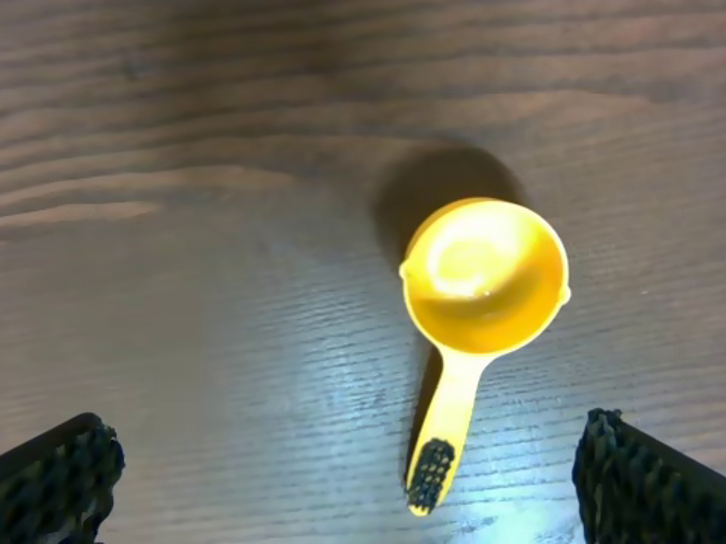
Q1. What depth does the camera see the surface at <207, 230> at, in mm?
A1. 220 mm

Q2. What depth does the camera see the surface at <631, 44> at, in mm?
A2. 213 mm

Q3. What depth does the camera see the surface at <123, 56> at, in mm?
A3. 208 mm

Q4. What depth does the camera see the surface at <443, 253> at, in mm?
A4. 219 mm

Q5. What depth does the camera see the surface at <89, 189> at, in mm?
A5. 215 mm

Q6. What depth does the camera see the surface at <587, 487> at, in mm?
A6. 99 mm

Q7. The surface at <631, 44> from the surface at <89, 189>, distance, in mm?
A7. 246 mm

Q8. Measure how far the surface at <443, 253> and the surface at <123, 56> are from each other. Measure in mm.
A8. 163 mm

